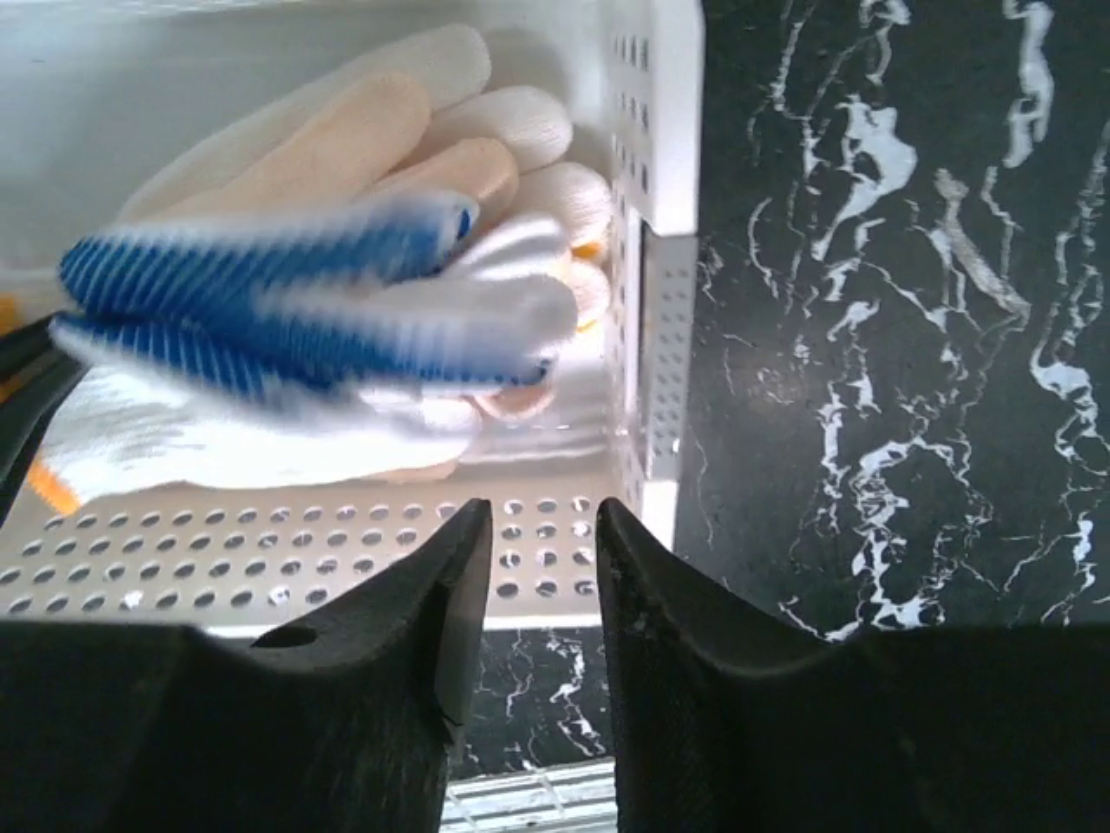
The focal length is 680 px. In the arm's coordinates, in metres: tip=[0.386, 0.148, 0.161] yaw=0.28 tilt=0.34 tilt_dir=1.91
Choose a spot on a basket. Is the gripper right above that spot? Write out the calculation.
Basket: pixel (229, 563)
Spot straight below the gripper: (557, 294)
Error right in the image: about -0.134 m
Error up in the image: about -0.101 m
Image right, in the arm's axes = (cos(yaw), sin(yaw)) = (cos(0.28), sin(0.28)) = (0.961, 0.276)
Image up, in the arm's axes = (-sin(yaw), cos(yaw)) = (-0.276, 0.961)
Move = error right * image right + error up * image up = -0.134 * (0.961, 0.276) + (-0.101) * (-0.276, 0.961) = (-0.101, -0.134) m
New position = tip + move = (0.386, 0.148) + (-0.101, -0.134) = (0.285, 0.014) m
Length of the move = sqrt((-0.101)^2 + (-0.134)^2) = 0.168 m
Lined up (within 0.02 m)? 0.168 >= 0.02, so no
